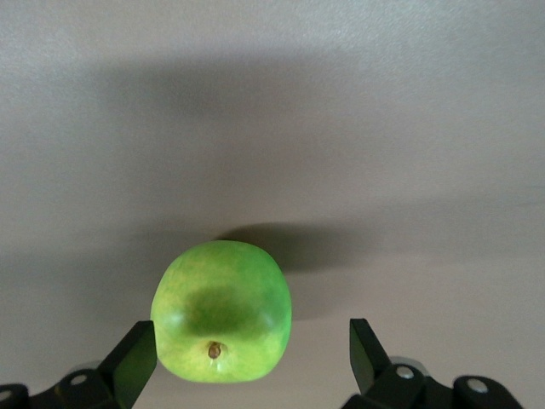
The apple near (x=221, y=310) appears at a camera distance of 0.17 m.
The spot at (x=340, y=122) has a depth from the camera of 0.18 m.
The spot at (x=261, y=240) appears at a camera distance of 0.22 m.
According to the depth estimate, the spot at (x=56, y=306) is 0.25 m from the camera.
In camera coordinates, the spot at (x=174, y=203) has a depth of 0.21 m.
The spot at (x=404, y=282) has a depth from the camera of 0.23 m.
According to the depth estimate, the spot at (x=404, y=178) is 0.19 m from the camera.
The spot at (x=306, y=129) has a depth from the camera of 0.18 m.
